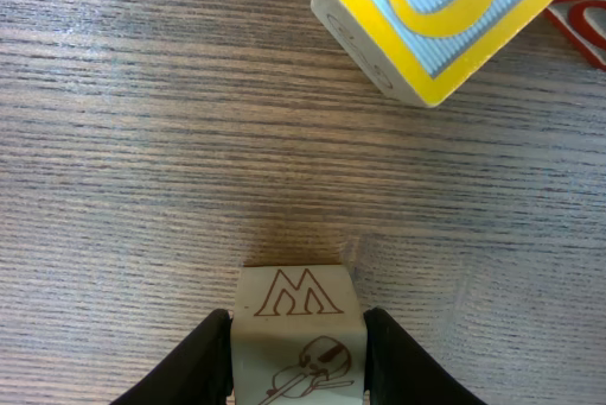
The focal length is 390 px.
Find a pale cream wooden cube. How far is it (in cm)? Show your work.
Position in the image: (299, 329)
Edge pixels: (231, 335), (365, 335)
Span in pixels = 365 - 231 = 134 px
True span ≈ 2.9 cm
Depth = focal length · true span / span in pixels = 390 · 2.9 / 134 = 8.4 cm
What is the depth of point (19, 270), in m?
0.110
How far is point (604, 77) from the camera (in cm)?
10.2
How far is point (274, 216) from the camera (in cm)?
10.9
